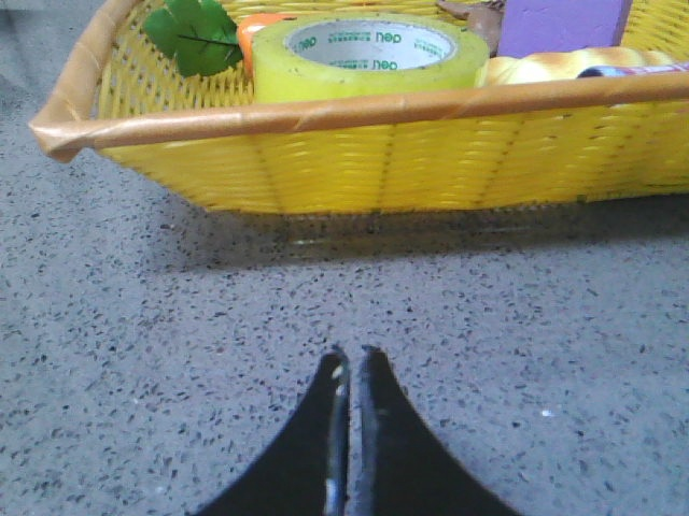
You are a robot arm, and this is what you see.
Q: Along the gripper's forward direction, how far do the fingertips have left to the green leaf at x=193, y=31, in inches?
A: Around 9.4 inches forward.
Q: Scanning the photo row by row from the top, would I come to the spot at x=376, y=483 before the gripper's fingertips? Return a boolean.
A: False.
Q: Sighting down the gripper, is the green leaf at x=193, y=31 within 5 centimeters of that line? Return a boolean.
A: false
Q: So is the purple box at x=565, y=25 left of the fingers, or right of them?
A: From what I can see, right.
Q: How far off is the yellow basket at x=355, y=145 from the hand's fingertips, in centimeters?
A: 9.0 centimeters in a straight line.
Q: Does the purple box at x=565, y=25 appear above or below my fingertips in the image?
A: The purple box at x=565, y=25 appears above the fingertips in the image.
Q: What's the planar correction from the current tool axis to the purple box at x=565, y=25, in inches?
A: The alignment correction needed for the purple box at x=565, y=25 in the gripper's frame is 4.8 inches right and 3.2 inches up.
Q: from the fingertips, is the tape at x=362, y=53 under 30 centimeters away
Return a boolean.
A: true
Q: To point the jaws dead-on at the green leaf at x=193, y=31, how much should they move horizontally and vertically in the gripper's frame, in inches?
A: The gripper should go 3.5 inches left and 3.1 inches up.
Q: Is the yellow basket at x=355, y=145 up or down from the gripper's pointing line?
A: Go up.
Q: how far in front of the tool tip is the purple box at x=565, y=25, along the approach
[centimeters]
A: 21.8 centimeters from the fingertips.
